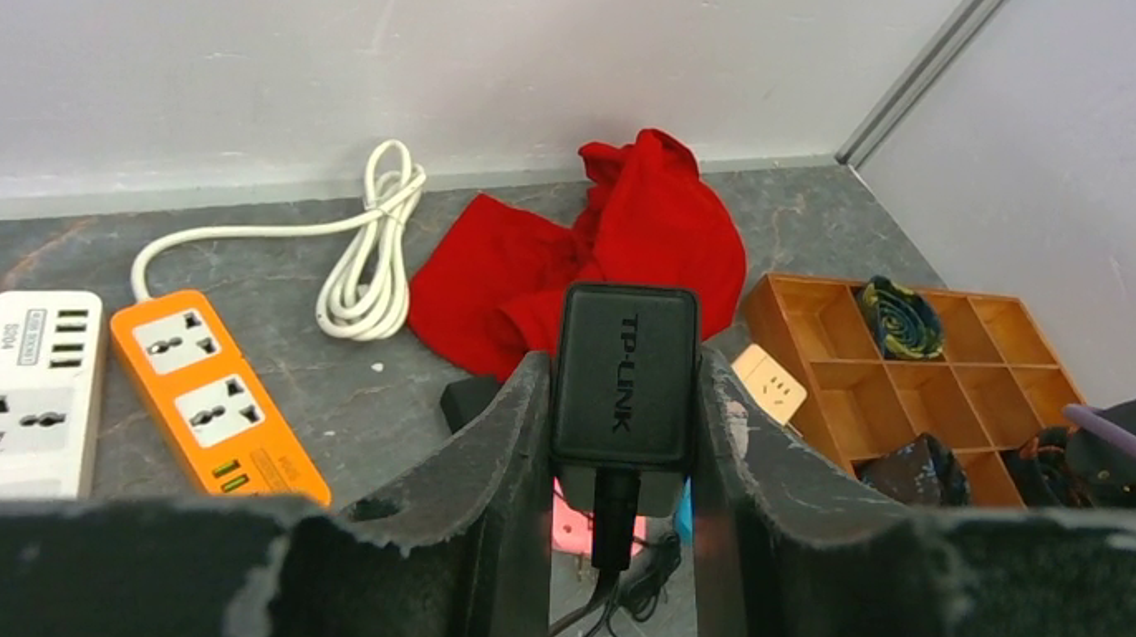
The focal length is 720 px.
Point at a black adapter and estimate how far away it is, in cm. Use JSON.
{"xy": [630, 333], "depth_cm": 13.0}
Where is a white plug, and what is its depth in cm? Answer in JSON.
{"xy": [30, 414], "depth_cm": 34.5}
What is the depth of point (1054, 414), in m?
0.703
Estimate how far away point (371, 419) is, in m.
0.445
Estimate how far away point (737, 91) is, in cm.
72.2
